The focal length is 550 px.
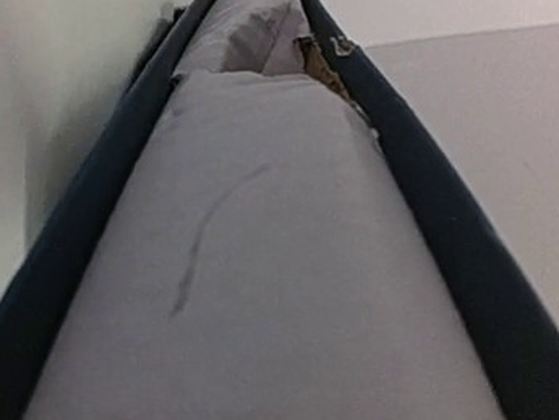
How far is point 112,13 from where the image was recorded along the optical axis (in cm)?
45.2

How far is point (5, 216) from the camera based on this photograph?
32.4 cm

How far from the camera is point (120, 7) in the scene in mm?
462

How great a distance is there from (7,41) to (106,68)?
113 millimetres

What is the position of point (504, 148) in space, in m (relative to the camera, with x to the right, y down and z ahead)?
(0.378, -0.103, 0.872)

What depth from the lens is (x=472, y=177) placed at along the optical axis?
0.88m

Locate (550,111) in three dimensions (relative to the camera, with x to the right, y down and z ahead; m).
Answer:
(0.460, -0.167, 0.853)

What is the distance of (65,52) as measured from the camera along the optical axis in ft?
1.28

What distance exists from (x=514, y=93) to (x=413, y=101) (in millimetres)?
179

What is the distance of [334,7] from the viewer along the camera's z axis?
0.81 meters

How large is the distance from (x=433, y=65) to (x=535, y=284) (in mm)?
415

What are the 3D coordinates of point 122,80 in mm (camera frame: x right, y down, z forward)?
(-136, -114, 460)

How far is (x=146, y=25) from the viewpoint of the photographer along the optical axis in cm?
50.3

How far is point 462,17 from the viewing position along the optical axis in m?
0.84

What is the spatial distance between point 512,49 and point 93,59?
0.75 meters

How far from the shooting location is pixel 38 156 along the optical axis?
1.171 feet
